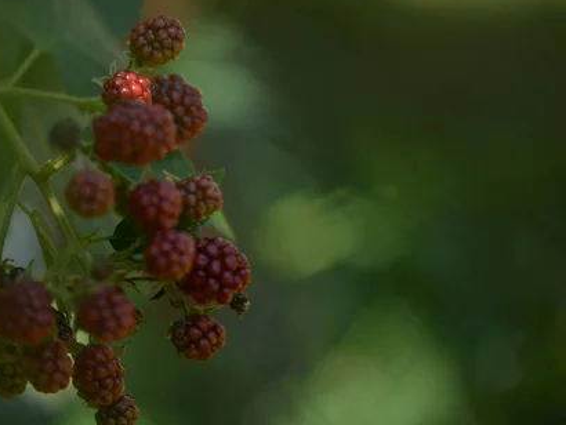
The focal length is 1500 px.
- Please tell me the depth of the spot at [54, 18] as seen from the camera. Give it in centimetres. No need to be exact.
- In this image, the depth of the spot at [54, 18] is roughly 40 cm.
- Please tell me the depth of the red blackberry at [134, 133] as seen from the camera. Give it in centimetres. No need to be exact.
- In this image, the depth of the red blackberry at [134, 133] is roughly 30 cm.
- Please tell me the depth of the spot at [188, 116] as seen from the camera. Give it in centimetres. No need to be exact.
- In this image, the depth of the spot at [188, 116] is roughly 32 cm.
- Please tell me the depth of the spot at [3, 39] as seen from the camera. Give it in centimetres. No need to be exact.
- In this image, the depth of the spot at [3, 39] is roughly 39 cm.
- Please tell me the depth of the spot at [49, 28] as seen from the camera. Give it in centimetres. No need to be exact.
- In this image, the depth of the spot at [49, 28] is roughly 39 cm.
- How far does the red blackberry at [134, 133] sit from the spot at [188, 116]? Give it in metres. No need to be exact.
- Straight-line distance, the spot at [188, 116] to the red blackberry at [134, 133]: 0.02 m.
